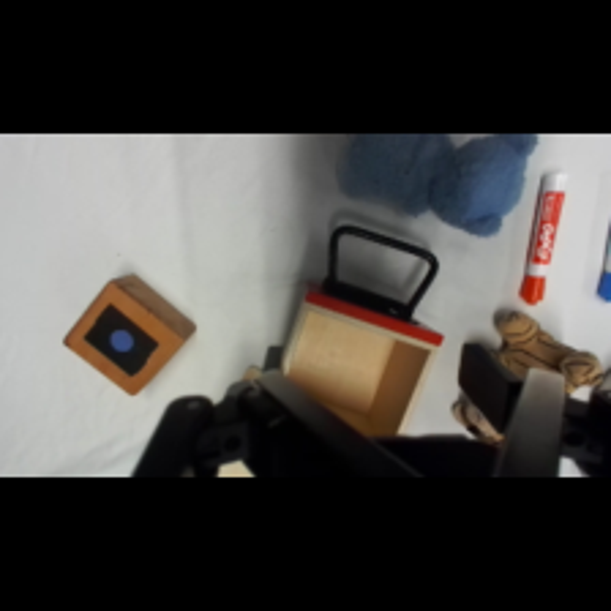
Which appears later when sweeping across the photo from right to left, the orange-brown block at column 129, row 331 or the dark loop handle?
the orange-brown block

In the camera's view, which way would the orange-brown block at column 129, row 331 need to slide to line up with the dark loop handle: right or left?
right

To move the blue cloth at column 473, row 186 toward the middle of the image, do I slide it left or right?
left

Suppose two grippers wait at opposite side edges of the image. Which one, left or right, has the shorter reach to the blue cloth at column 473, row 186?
right

